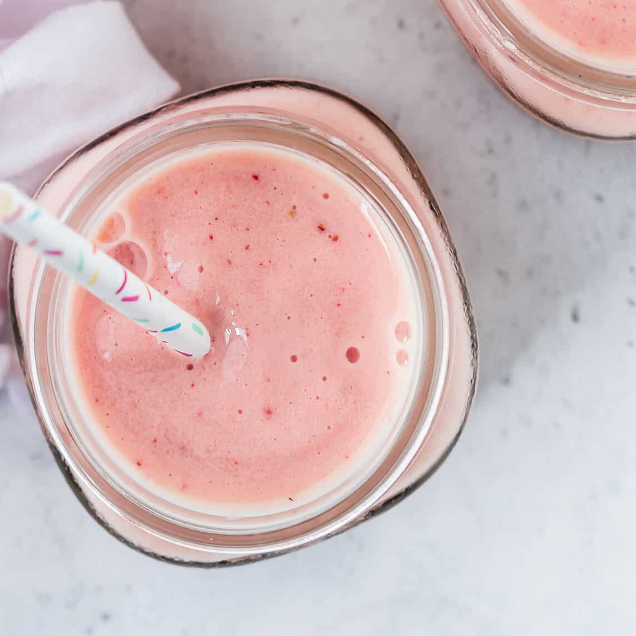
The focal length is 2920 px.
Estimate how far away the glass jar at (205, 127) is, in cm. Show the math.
Endpoints: (247, 83), (247, 561)
Actual span ≈ 8.0 cm
Span in the image = 561 − 83 = 478 px
Depth = focal length × actual span ÷ span in the image = 2920 × 8.0 ÷ 478 = 48.9 cm
